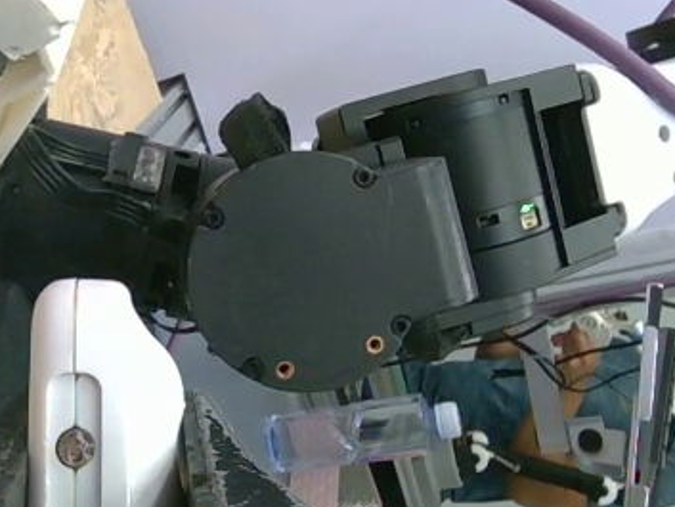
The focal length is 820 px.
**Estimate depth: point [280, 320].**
19.1 centimetres.

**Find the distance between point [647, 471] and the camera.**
75.5 centimetres.

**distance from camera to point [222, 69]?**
79.6 centimetres.

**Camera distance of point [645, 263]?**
81.1 centimetres.

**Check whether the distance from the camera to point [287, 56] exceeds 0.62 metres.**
Yep.

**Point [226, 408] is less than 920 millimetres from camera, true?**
Yep.

